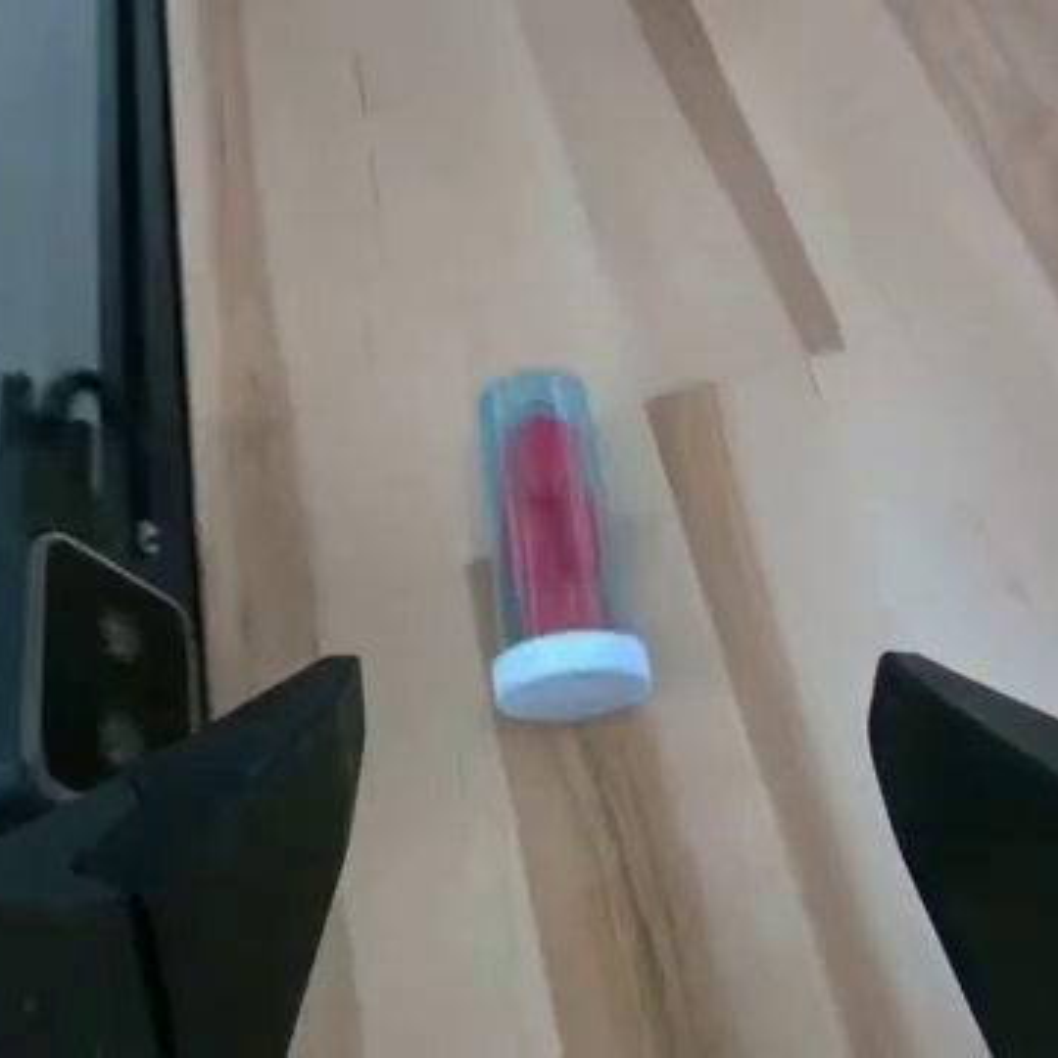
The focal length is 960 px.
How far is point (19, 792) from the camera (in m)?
0.132
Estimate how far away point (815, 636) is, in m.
0.176
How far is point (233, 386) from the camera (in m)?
0.222
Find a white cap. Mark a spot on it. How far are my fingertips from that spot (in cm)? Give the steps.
Where the fingertips would meet: pixel (624, 696), depth ~ 10.9 cm
White cap: pixel (568, 674), depth ~ 15.6 cm
Ahead = object depth - fingertip depth = 15.6 - 10.9 = 4.7 cm
Right of the fingertips ~ -0.4 cm
Down from the fingertips ~ 0.5 cm
Distance = sqrt(ahead**2 + right**2 + down**2) = sqrt(4.7**2 + (-0.4)**2 + 0.5**2) = 4.7 cm
